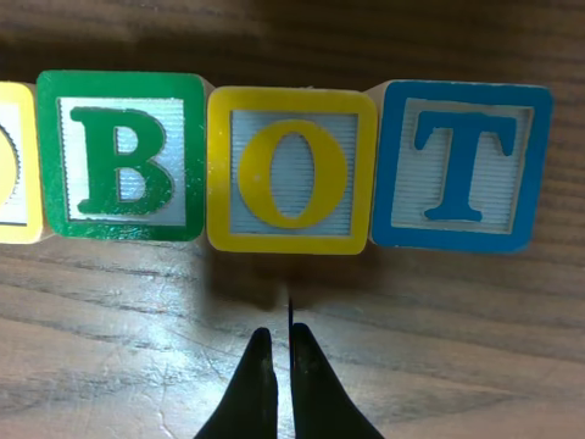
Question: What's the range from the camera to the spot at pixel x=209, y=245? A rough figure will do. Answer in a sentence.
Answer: The camera sees the spot at pixel x=209, y=245 at a depth of 10 cm.

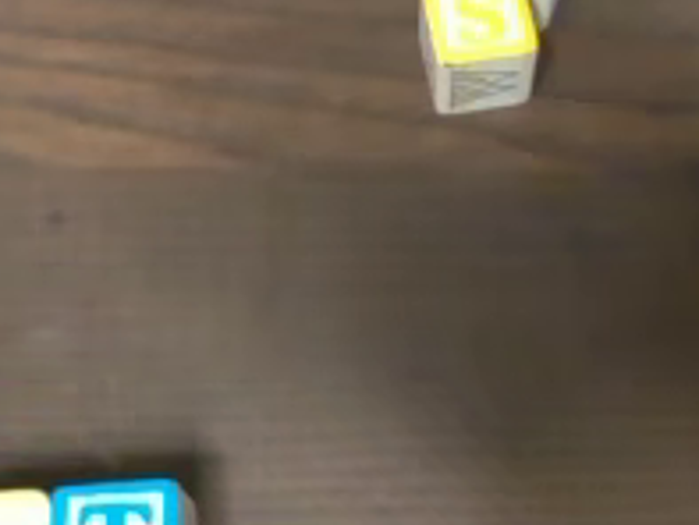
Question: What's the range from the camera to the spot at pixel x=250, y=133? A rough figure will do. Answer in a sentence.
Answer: The camera sees the spot at pixel x=250, y=133 at a depth of 36 cm.

